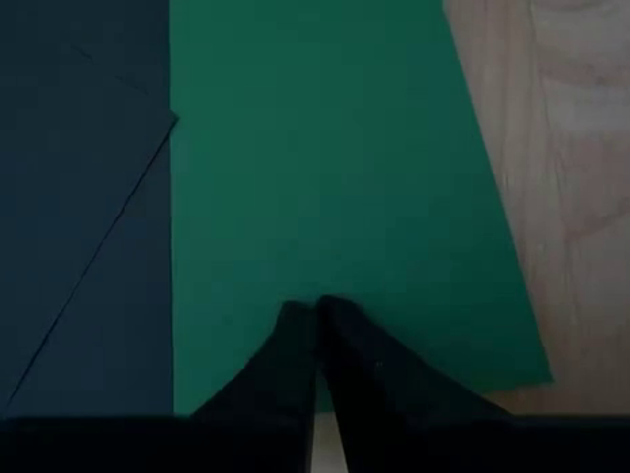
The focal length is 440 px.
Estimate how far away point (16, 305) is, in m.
0.12
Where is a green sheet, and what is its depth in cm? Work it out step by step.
Pixel: (335, 201)
Edge pixels: (173, 206), (499, 203)
Size in pixels = √((499 − 173)² + (206 − 203)²) = 326 px
Real size ≈ 8.2 cm
Depth = focal length × real size / size in pixels = 440 × 8.2 / 326 = 11.1 cm
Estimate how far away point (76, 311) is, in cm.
11.6
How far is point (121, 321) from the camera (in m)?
0.11
